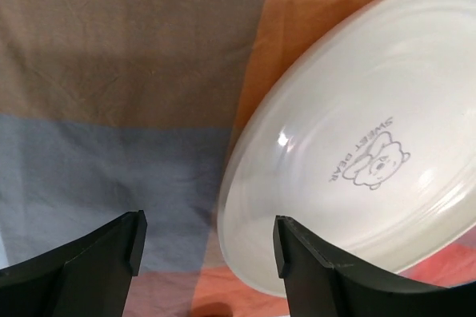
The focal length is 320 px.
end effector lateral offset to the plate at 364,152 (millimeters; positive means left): -84
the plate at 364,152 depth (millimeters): 170
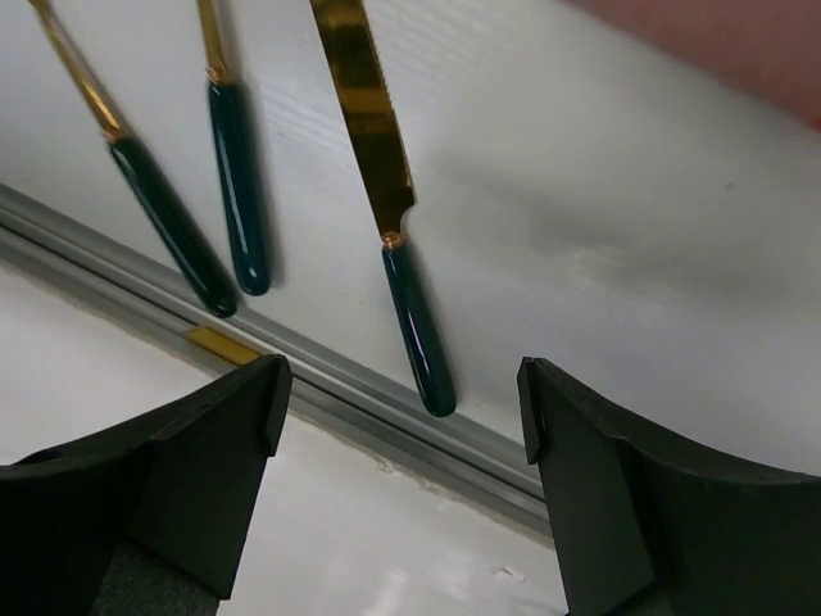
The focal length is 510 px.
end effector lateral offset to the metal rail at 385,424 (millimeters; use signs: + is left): 12
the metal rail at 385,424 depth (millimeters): 248
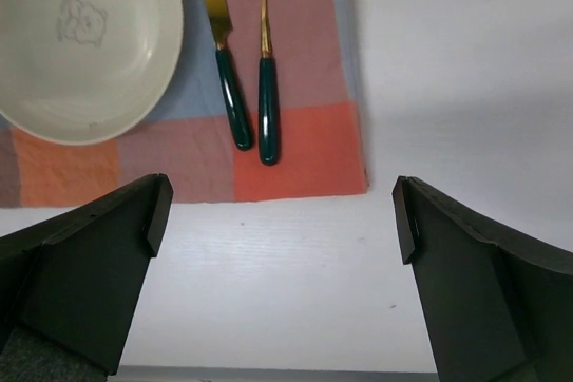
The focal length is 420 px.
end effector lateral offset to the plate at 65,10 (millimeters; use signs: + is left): 186
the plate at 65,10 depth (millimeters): 339
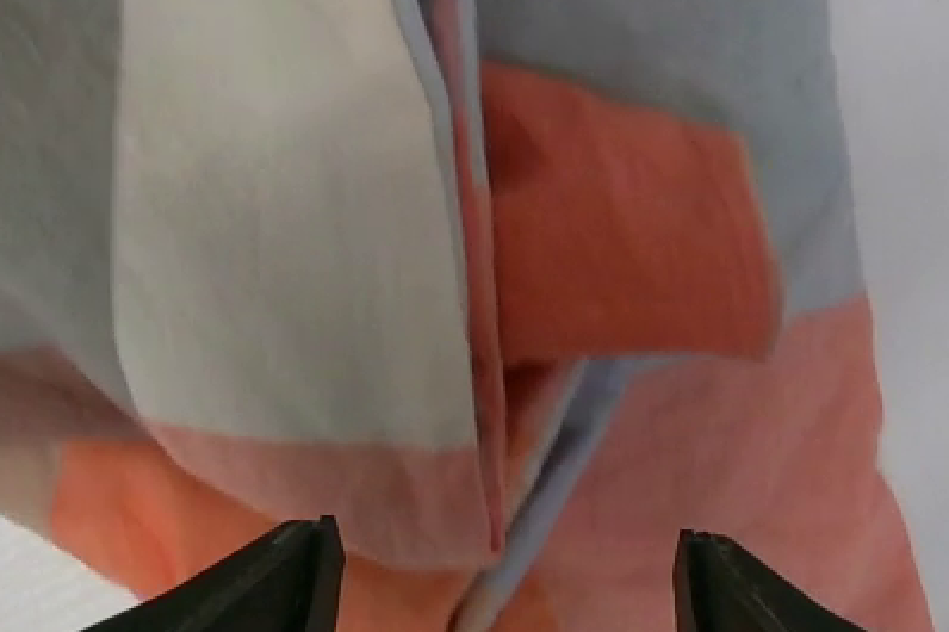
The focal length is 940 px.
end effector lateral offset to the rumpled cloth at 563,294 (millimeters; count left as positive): -10
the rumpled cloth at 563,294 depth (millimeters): 165
